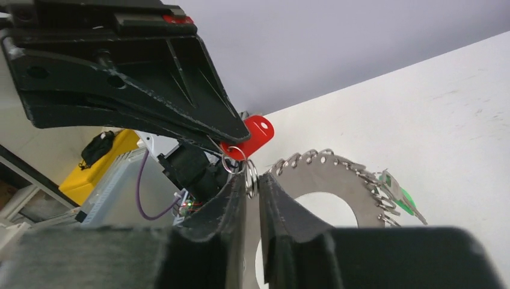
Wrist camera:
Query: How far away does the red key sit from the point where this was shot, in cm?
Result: Around 18.8 cm
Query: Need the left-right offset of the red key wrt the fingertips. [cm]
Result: Right: 0.4 cm
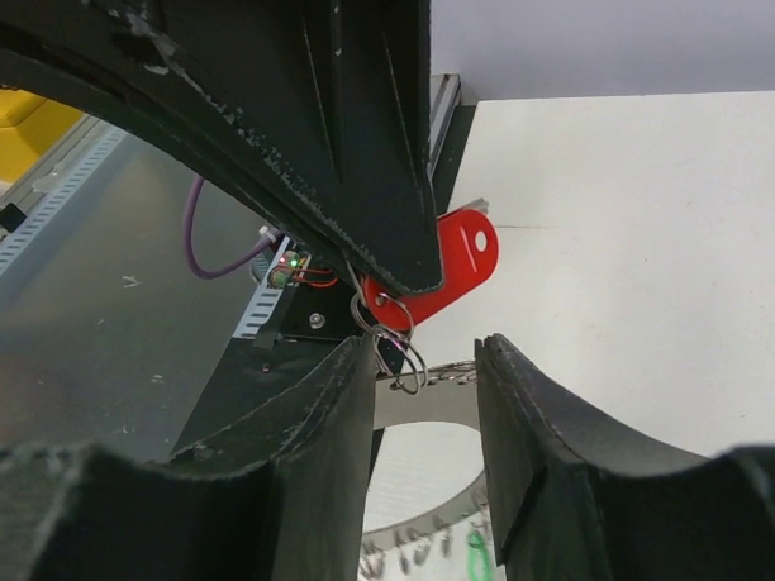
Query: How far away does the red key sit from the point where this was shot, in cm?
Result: Around 15.7 cm
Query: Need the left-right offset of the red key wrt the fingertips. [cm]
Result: Right: 1.1 cm
